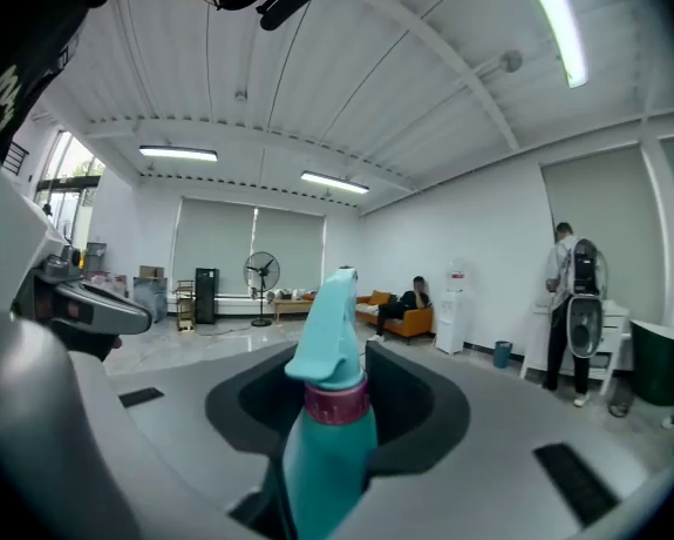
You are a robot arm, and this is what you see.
Please report the distance between the lens and pixel column 213, row 312. (Unit: m)
2.83
Measure pixel column 491, row 363 to pixel column 401, row 174, straight line. (Unit: m)
3.15
What's the z-distance of pixel column 415, row 233 from the camera, in m?
3.08
Estimate how far from the lens pixel column 313, row 233 is. (Unit: m)
4.24
Looking at this photo, is pixel column 212, row 169 farther from the camera than pixel column 491, row 363?
yes
What depth does the camera see pixel column 401, row 174 at, in m?
2.71
Tell me the distance between pixel column 212, row 169 and pixel column 313, row 233. (Unit: m)
2.56
